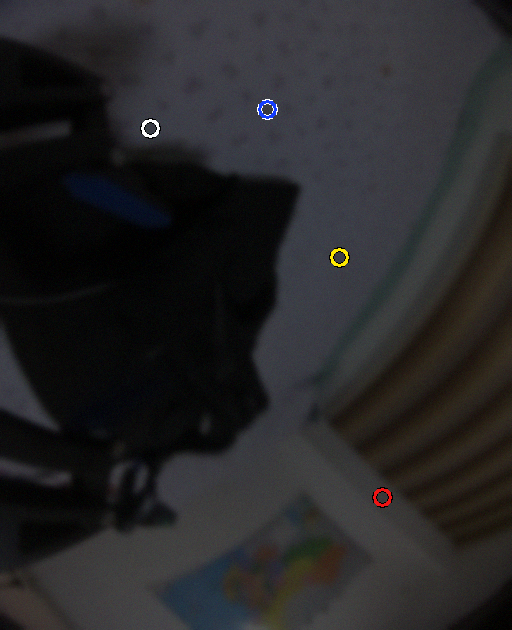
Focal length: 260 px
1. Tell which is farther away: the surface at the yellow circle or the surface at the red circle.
the surface at the red circle
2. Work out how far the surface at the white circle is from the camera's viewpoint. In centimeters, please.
14.8 cm
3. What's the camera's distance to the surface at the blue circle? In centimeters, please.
20.0 cm
